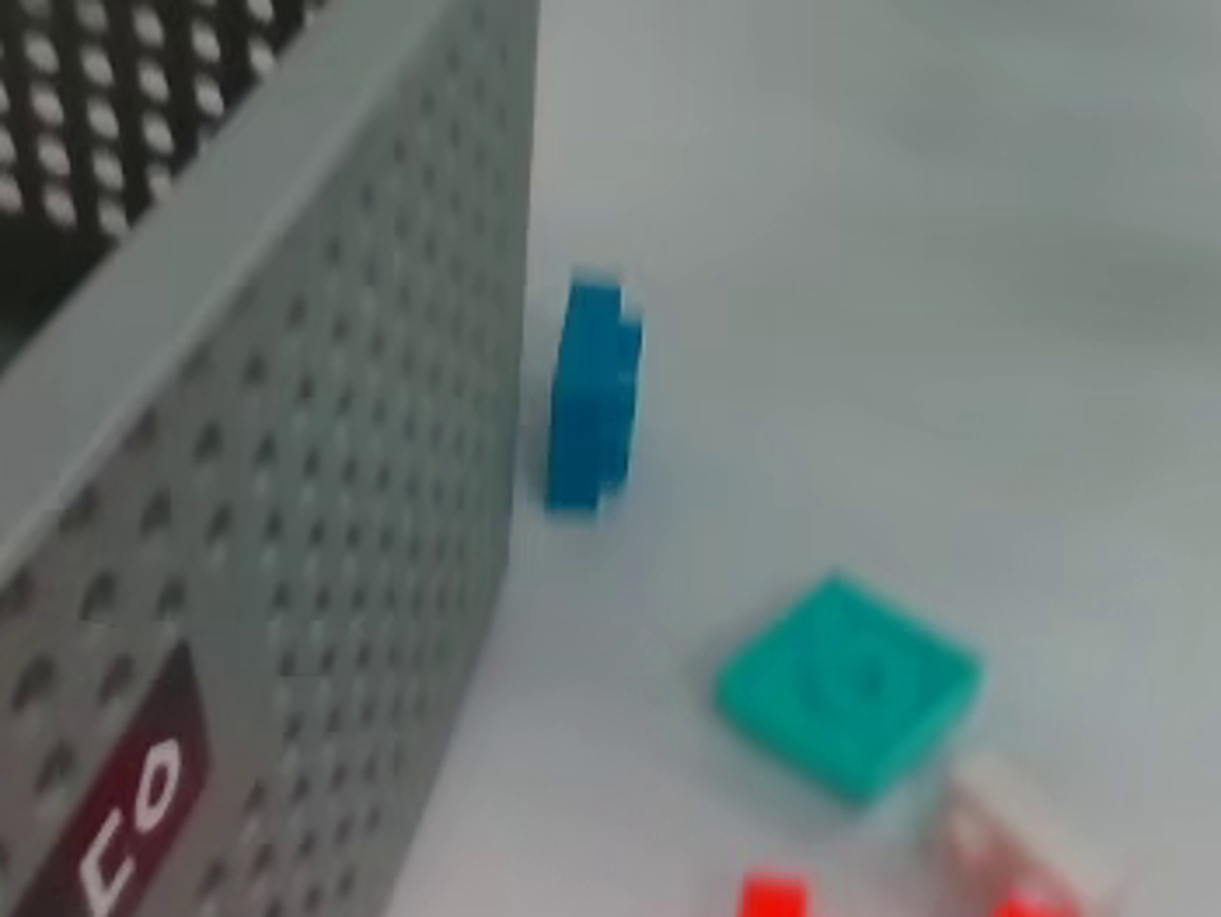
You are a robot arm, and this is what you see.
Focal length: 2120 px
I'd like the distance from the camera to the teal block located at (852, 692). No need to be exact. 34 cm
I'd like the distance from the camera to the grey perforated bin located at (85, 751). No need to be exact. 18 cm
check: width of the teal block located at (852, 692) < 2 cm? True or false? false
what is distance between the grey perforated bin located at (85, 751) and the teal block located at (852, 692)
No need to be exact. 17 cm
